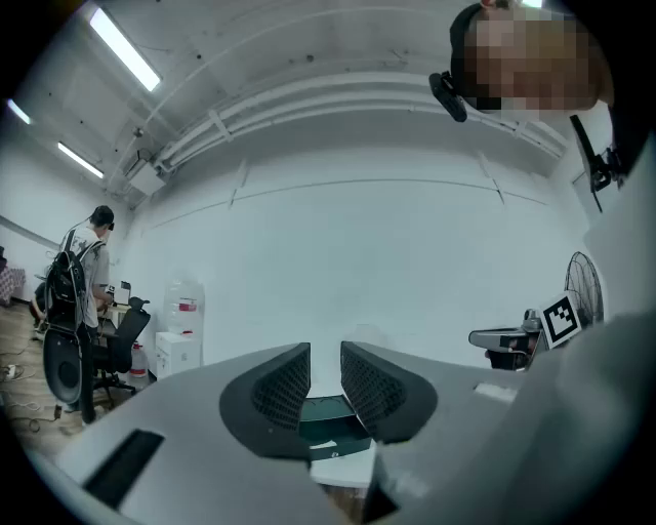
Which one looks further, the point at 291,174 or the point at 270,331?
the point at 291,174

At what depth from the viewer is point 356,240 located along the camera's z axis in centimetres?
101.3

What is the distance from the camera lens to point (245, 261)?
1.137m

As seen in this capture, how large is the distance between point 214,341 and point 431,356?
1528mm

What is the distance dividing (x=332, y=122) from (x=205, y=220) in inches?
72.80

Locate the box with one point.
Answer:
(331, 418)

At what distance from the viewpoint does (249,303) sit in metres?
1.031

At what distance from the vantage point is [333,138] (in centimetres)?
137.2

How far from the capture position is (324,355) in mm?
844

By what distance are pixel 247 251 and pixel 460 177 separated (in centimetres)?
190.8

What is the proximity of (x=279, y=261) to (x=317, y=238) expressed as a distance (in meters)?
0.319

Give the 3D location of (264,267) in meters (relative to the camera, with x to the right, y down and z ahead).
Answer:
(-0.465, 0.031, 1.089)

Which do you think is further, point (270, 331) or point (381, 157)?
point (381, 157)

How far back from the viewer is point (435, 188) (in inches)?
39.74

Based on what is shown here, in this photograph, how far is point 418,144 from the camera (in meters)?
1.184

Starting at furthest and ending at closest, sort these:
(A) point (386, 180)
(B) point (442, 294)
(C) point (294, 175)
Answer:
(C) point (294, 175)
(A) point (386, 180)
(B) point (442, 294)

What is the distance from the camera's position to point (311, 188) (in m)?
1.213

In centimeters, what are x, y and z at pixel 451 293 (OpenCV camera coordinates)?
(75.9, 19.1, 80.0)
